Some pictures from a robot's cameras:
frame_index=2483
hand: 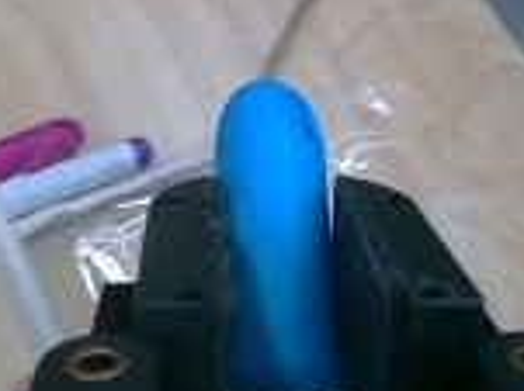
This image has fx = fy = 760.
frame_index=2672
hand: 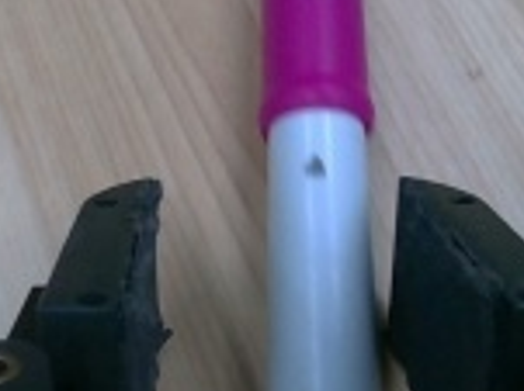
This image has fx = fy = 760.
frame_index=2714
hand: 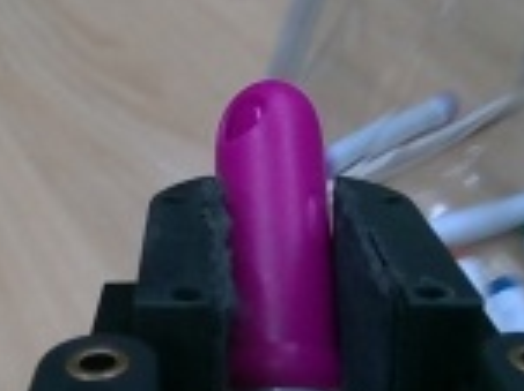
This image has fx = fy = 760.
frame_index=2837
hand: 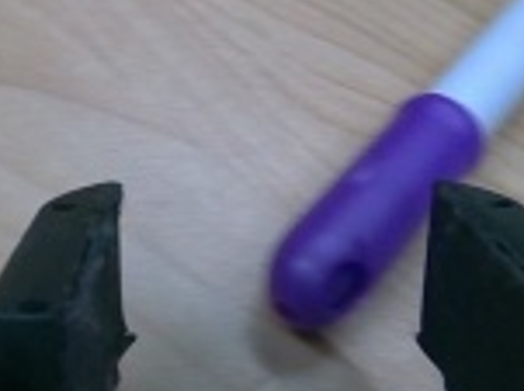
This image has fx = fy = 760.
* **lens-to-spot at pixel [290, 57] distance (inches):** 6.0
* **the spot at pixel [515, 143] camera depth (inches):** 5.9
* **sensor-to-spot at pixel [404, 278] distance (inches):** 5.1
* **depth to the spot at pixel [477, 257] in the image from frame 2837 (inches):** 3.3
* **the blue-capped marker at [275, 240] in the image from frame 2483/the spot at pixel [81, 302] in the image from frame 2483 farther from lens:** spot at pixel [81, 302] in the image from frame 2483
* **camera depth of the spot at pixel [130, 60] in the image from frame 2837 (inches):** 5.8
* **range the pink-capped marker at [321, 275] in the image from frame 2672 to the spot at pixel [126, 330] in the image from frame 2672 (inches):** 1.2
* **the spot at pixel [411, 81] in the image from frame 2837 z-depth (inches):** 6.1
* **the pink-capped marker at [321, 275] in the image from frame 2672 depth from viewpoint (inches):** 3.6
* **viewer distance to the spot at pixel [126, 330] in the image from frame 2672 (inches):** 2.7
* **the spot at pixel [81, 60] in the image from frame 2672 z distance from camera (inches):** 5.0
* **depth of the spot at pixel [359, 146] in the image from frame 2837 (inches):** 5.7
